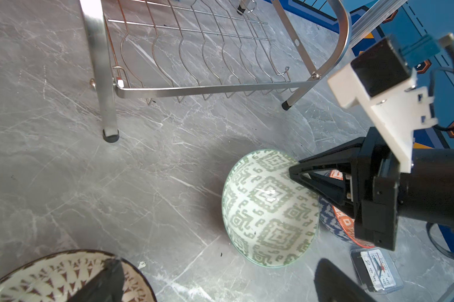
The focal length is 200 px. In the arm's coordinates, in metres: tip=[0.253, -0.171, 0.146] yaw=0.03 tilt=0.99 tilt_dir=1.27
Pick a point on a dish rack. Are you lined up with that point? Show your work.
Dish rack: at (227, 26)
Going straight down, the gripper lands at: (159, 265)
Gap right in the image: about 0.081 m
Gap up in the image: about 0.400 m
Image right, in the arm's axes = (cos(yaw), sin(yaw)) = (cos(0.03), sin(0.03)) = (1.000, 0.030)
Image up, in the arm's axes = (-sin(yaw), cos(yaw)) = (-0.030, 1.000)
Move = gap right * image right + gap up * image up = 0.081 * (1.000, 0.030) + 0.400 * (-0.030, 1.000) = (0.069, 0.402) m
Target = tip + move = (0.253, -0.171) + (0.069, 0.402) = (0.322, 0.231) m
Distance to move = sqrt(0.069^2 + 0.402^2) = 0.408 m
Lined up (within 0.02 m)? 0.408 >= 0.02, so no
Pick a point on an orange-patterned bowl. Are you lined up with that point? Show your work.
Orange-patterned bowl: at (339, 223)
Going straight down, the gripper lands at: (159, 265)
Gap right in the image: about 0.215 m
Gap up in the image: about 0.045 m
Image right, in the arm's axes = (cos(yaw), sin(yaw)) = (cos(0.03), sin(0.03)) = (1.000, 0.030)
Image up, in the arm's axes = (-sin(yaw), cos(yaw)) = (-0.030, 1.000)
Move = gap right * image right + gap up * image up = 0.215 * (1.000, 0.030) + 0.045 * (-0.030, 1.000) = (0.214, 0.051) m
Target = tip + move = (0.253, -0.171) + (0.214, 0.051) = (0.467, -0.120) m
Distance to move = sqrt(0.214^2 + 0.051^2) = 0.220 m
Lined up (within 0.02 m)? 0.220 >= 0.02, so no
